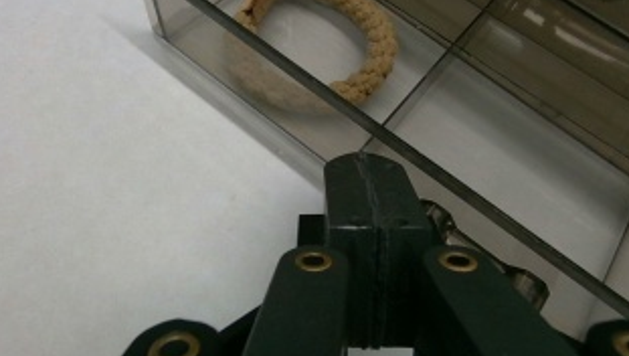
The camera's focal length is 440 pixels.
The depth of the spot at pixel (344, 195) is 0.08 metres.
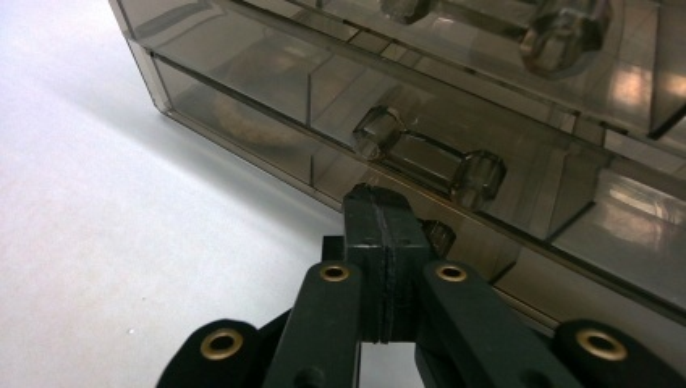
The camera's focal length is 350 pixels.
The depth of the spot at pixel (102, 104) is 0.16 metres.
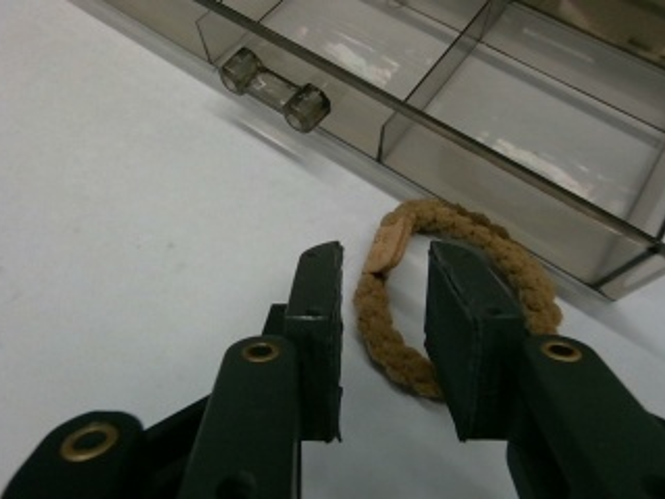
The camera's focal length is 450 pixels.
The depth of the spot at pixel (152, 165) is 0.14 metres.
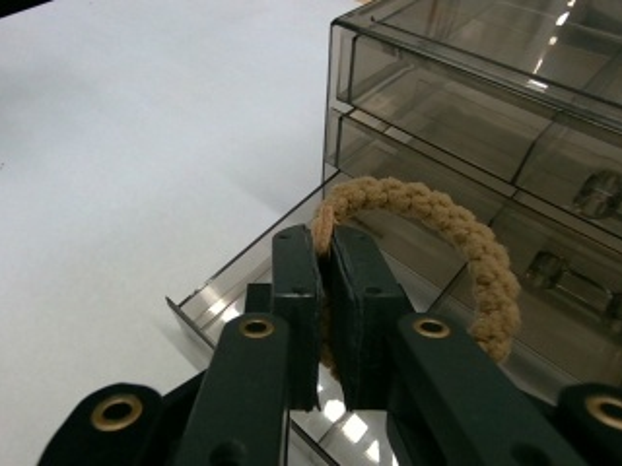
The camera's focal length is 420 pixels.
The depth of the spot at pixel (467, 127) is 0.15 metres.
